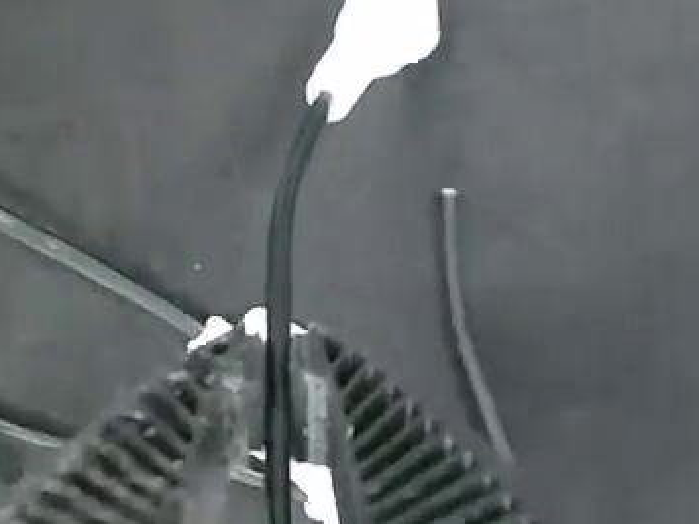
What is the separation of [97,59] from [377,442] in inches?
4.93

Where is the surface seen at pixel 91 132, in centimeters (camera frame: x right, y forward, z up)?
(-6.0, 20.4, 3.0)

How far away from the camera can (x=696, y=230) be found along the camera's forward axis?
8.65 inches

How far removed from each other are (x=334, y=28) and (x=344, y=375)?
9.7cm

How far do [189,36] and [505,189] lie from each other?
0.082m

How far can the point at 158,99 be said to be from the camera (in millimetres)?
201

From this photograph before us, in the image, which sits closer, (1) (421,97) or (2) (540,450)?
(1) (421,97)

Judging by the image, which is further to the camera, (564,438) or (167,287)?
(564,438)

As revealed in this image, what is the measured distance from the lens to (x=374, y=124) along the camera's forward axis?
0.205 metres

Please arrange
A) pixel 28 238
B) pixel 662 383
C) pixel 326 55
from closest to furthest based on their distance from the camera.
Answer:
pixel 326 55 → pixel 28 238 → pixel 662 383

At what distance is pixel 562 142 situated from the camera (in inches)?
8.20

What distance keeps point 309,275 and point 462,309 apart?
40 millimetres

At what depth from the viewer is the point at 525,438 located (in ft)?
0.816

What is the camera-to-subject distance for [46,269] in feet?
0.725

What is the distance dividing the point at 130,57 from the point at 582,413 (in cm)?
14.9

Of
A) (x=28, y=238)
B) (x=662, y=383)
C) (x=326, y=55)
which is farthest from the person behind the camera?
(x=662, y=383)

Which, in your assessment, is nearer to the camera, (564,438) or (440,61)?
(440,61)

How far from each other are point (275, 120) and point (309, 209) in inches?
0.93

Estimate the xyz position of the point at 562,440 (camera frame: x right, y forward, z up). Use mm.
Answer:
(59, 249, -49)

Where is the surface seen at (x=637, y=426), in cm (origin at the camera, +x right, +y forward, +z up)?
(7.9, 24.8, -4.5)

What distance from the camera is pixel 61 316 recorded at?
228 mm

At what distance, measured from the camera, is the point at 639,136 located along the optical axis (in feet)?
0.682

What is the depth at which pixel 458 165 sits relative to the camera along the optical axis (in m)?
0.210
